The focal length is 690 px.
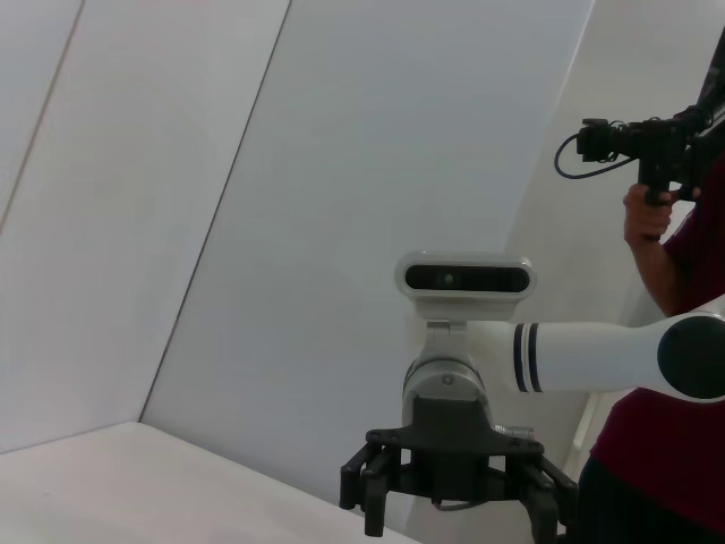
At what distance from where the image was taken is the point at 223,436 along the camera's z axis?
95.9 centimetres

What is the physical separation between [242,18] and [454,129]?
1.009 ft

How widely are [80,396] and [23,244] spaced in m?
0.26

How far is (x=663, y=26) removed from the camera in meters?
1.96

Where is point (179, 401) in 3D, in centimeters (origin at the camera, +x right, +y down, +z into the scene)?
(-24.4, 17.6, 96.4)

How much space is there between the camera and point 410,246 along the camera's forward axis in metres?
0.94

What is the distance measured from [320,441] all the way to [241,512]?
0.590 feet

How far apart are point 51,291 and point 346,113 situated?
45.1 centimetres

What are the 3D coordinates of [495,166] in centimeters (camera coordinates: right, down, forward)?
(18.9, -14.7, 93.1)

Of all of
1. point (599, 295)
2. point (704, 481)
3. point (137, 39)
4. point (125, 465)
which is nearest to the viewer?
point (137, 39)

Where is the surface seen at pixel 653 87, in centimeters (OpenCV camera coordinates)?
(83.3, -52.5, 195.0)

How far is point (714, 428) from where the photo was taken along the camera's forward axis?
958 millimetres

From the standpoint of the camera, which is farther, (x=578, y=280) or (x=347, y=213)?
(x=578, y=280)

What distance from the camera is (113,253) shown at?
76.4 cm

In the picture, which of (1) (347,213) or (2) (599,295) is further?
(2) (599,295)

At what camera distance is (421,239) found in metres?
0.93

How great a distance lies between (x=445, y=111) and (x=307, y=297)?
1.031ft

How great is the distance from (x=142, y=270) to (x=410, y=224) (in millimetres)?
352

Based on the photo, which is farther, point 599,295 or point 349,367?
point 599,295

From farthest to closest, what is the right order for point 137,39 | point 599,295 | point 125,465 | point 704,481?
point 599,295, point 704,481, point 125,465, point 137,39

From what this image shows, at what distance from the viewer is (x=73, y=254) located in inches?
27.42

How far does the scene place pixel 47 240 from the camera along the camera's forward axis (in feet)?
2.14

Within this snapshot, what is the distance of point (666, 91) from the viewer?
76.60 inches
